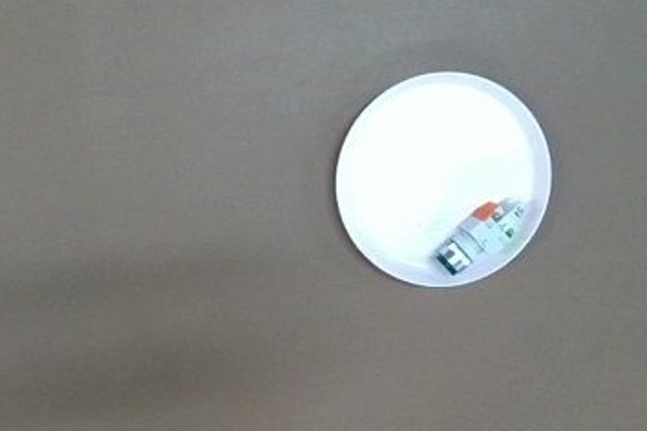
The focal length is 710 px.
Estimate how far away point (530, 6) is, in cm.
59.5
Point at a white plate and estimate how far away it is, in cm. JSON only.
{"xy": [445, 145], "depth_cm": 61.3}
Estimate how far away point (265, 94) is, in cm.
61.5
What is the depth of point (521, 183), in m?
0.61
